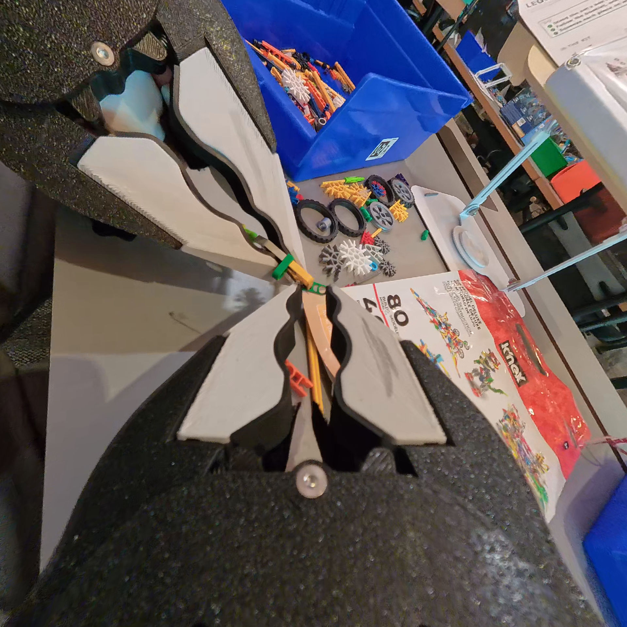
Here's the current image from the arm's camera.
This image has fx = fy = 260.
From where the picture was taken, point <471, 192> is about 20.6 inches away.
The estimated depth of the grey table seen at <414, 258> from the camera is 12.2 inches.
For point <72, 183> versus the orange connector seen at <297, 376>, closer to the camera is point <72, 183>.
The distance from the camera to point <582, 369> is 17.3 inches.
The estimated distance from the grey table seen at <414, 258> to the orange connector seen at <297, 376> is 8.6 inches.
Of the two, point <206, 129> and point <255, 62>, the farther is point <255, 62>.
Measured in 3D, the distance from point <255, 62> to point <471, 192> is 19.0 inches.
Seen from the camera, point <395, 359> lies at a depth of 3.4 inches.
